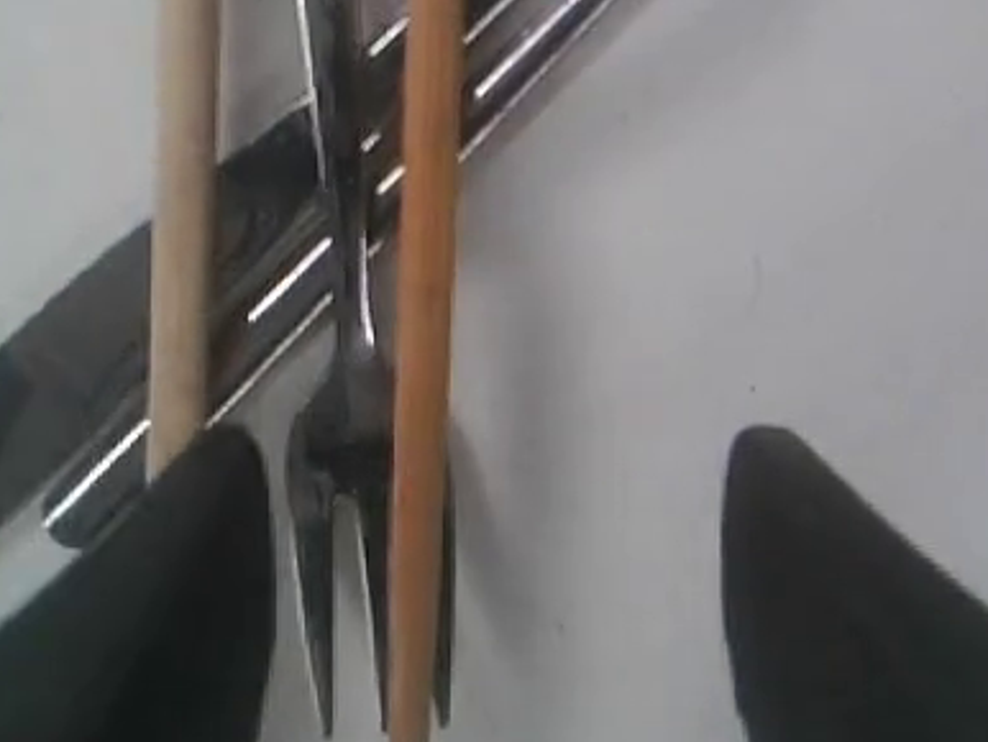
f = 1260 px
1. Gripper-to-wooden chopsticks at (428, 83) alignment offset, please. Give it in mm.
Left: 7 millimetres, up: 37 millimetres
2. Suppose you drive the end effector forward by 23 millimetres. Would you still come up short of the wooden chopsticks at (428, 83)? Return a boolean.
True
